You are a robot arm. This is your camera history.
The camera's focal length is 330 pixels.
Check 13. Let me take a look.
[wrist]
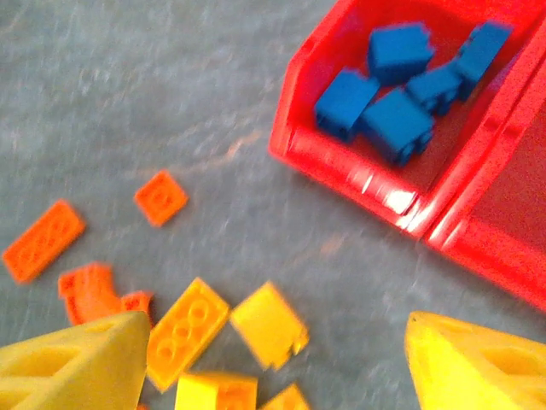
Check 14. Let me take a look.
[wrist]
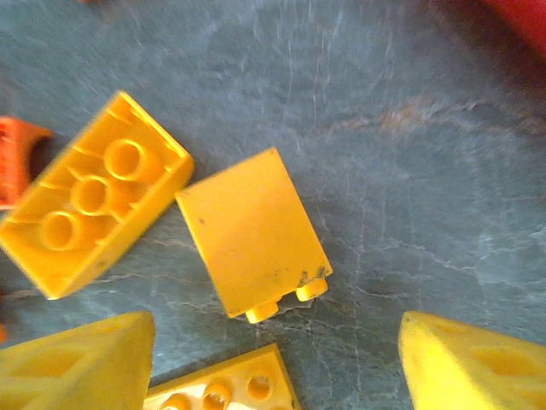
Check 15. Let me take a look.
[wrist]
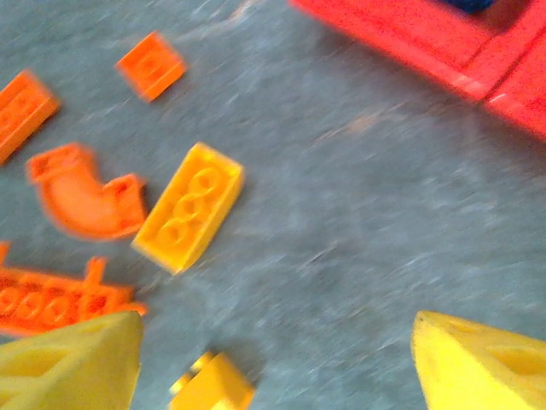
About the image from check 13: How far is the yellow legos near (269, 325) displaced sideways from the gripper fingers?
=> left 0.5 centimeters
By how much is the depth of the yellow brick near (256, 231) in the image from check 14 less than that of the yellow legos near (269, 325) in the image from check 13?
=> 11.0 centimeters
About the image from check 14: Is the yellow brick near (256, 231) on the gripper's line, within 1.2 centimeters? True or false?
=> false
